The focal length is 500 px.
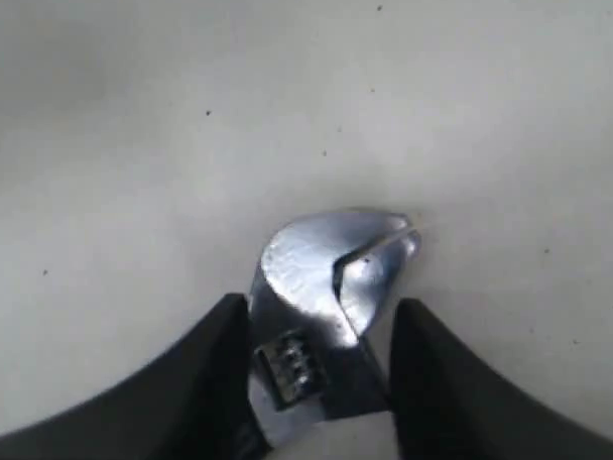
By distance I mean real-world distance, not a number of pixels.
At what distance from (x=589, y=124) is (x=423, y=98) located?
0.042m

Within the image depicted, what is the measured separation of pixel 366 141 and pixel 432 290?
0.043 m

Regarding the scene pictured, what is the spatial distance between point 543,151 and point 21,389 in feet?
0.518

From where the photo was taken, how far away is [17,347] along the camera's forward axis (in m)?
0.145

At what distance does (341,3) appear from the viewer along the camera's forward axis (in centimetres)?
13.2

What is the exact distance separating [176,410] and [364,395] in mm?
67

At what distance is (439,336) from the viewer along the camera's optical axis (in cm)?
9.7

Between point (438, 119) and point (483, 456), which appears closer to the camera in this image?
point (483, 456)

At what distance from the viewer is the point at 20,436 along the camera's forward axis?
0.059 meters

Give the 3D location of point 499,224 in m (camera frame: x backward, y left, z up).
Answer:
(-0.130, -0.050, 0.001)

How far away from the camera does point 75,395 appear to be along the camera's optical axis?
14.4cm

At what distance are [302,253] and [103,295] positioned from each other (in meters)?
0.059

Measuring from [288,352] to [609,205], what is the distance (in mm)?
89

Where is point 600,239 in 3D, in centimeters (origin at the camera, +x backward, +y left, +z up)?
(-12.7, -7.5, -0.2)

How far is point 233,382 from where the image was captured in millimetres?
99

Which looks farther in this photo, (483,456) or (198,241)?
(198,241)

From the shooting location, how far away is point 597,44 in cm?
12.5

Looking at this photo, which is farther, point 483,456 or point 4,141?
point 4,141

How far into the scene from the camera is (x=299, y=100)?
0.134m

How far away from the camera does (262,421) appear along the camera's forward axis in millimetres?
129

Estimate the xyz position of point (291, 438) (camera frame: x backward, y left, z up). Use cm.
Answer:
(-13.0, 0.4, -5.3)
